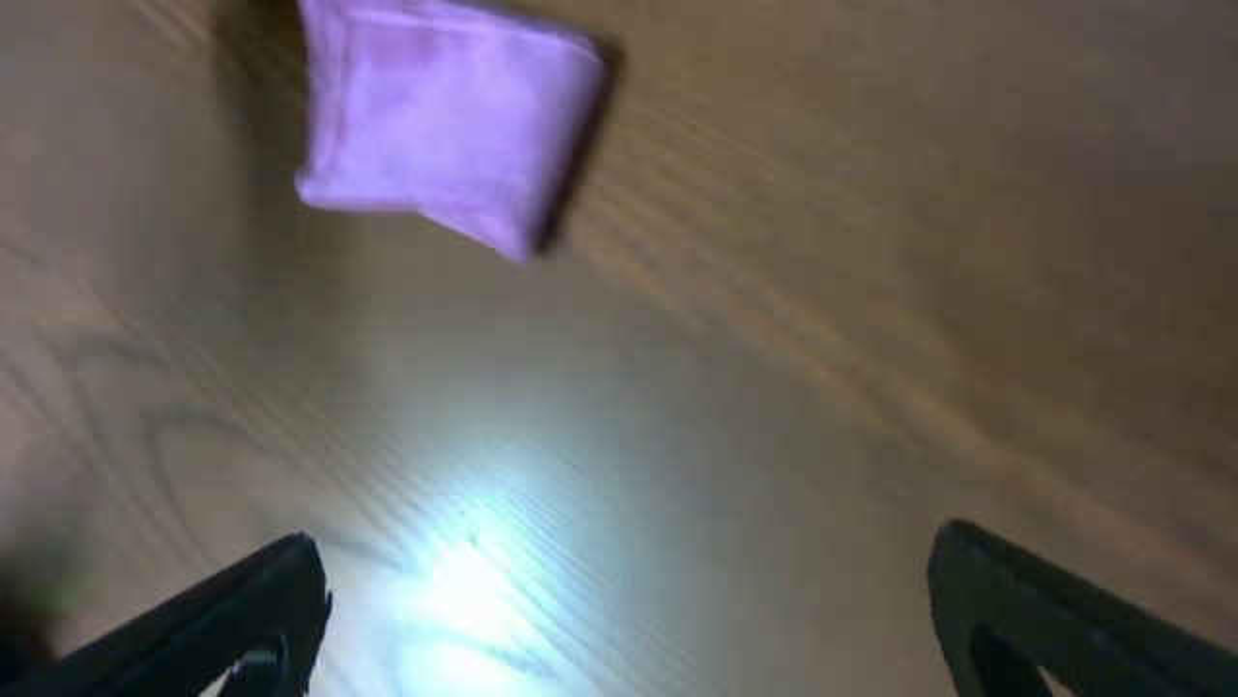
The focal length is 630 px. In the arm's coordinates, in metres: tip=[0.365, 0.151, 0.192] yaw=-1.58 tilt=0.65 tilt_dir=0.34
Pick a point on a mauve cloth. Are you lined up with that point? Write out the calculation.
Mauve cloth: at (457, 86)
Spot straight below the gripper: (726, 497)
Gap right in the image: about -0.124 m
Gap up in the image: about 0.198 m
Image right, in the arm's axes = (cos(yaw), sin(yaw)) = (cos(-1.58), sin(-1.58)) = (-0.009, -1.000)
Image up, in the arm's axes = (-sin(yaw), cos(yaw)) = (1.000, -0.009)
Move = gap right * image right + gap up * image up = -0.124 * (-0.009, -1.000) + 0.198 * (1.000, -0.009) = (0.199, 0.122) m
Goal = tip + move = (0.365, 0.151) + (0.199, 0.122) = (0.564, 0.273) m
Length of the move = sqrt(0.199^2 + 0.122^2) = 0.233 m
Lined up (within 0.02 m)? 0.233 >= 0.02, so no
